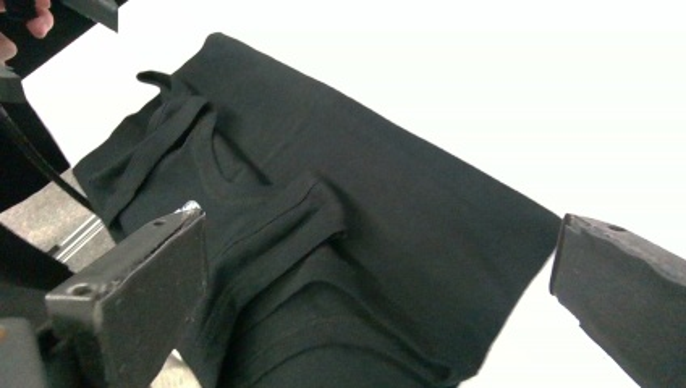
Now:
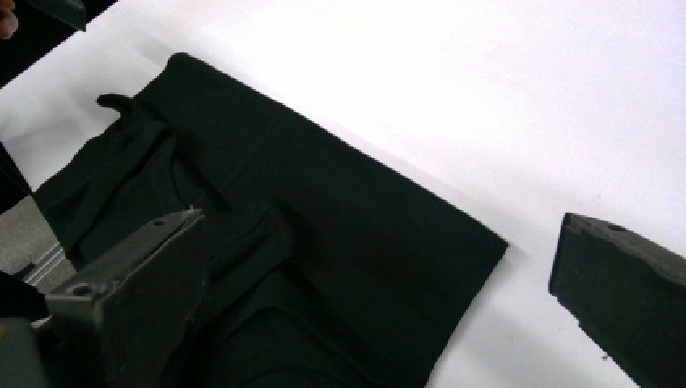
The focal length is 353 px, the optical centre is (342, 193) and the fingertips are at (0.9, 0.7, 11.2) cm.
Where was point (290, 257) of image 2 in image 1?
[339, 232]
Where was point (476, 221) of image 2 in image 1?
[534, 202]
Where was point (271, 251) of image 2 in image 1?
[318, 225]
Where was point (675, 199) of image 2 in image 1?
out of view
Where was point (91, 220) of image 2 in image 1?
[132, 193]
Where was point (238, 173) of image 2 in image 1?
[279, 150]
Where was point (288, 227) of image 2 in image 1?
[336, 201]
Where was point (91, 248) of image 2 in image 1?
[132, 219]
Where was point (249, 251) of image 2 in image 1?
[296, 225]
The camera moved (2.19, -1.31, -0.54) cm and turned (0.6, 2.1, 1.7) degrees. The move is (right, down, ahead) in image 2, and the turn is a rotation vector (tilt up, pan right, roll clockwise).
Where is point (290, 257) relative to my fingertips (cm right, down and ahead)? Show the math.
In image 1: (339, 232)
Lens distortion: small
Without the rotation = (339, 232) rotated by (-0.6, -2.1, -1.7) degrees = (327, 236)
Shift in x = 327 - 290 = 37 px
Pixels from centre = 327 - 342 = -15 px
Depth = (focal length * move right - pixels from centre * move ahead) / shift = (353 * 2.19 - (-15) * (-0.54)) / 37 = (773.07 - 8.1) / 37 = 764.97 / 37 = 20.7 cm
Right of the camera = (x - centre x) * depth / focal length = (290 - 342) * 20.7 / 353 = -3.0 cm
Down from the camera = (y - centre y) * depth / focal length = (257 - 193) * 20.7 / 353 = 3.8 cm
Offset = (right, down, depth) - fingertips = (-3.0, 3.8, 20.7) - (0.9, 0.7, 11.2) = (-3.9, 3.1, 9.5) cm
Would the fingertips close on that exact spot? no
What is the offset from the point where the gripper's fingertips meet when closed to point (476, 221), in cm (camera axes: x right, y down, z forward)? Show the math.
In image 1: (534, 202)
Lens distortion: small
Without the rotation = (534, 202) rotated by (-0.6, -2.1, -1.7) degrees = (518, 200)
Shift in x = 518 - 476 = 42 px
Pixels from centre = 518 - 342 = 176 px
Depth = (focal length * move right - pixels from centre * move ahead) / shift = (353 * 2.19 - 176 * (-0.54)) / 42 = (773.07 - (-95.04)) / 42 = 868.11 / 42 = 20.7 cm
Right of the camera = (x - centre x) * depth / focal length = (476 - 342) * 20.7 / 353 = 7.9 cm
Down from the camera = (y - centre y) * depth / focal length = (221 - 193) * 20.7 / 353 = 1.6 cm
Offset = (right, down, depth) - fingertips = (7.9, 1.6, 20.7) - (0.9, 0.7, 11.2) = (7.0, 0.9, 9.5) cm
Would the fingertips close on that exact spot? no
